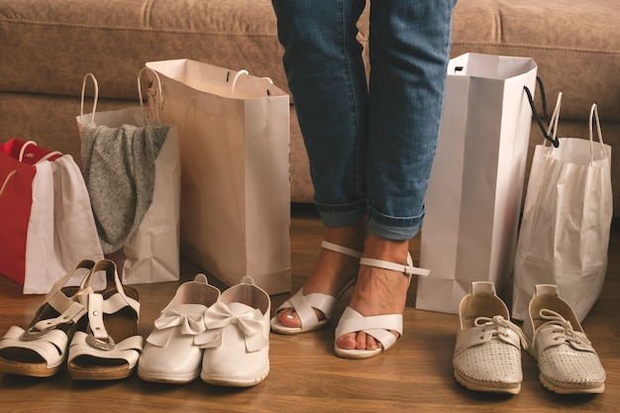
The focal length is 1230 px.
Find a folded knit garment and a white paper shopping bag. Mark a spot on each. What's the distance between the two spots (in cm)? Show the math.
Folded knit garment: at (120, 177), depth ~ 201.0 cm
White paper shopping bag: at (475, 178), depth ~ 188.1 cm
Gap across the image ~ 56.2 cm
Depth gap = 201.0 - 188.1 = 12.9 cm
Distance = sqrt(gap across the image**2 + depth gap**2) = sqrt(56.2**2 + 12.9**2) = 57.7 cm
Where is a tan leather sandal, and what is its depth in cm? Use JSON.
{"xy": [107, 332], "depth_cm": 180.3}
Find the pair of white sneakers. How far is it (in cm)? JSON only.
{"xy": [538, 337], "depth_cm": 178.3}
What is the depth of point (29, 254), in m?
1.97
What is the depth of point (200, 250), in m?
2.12
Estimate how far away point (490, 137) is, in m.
1.85
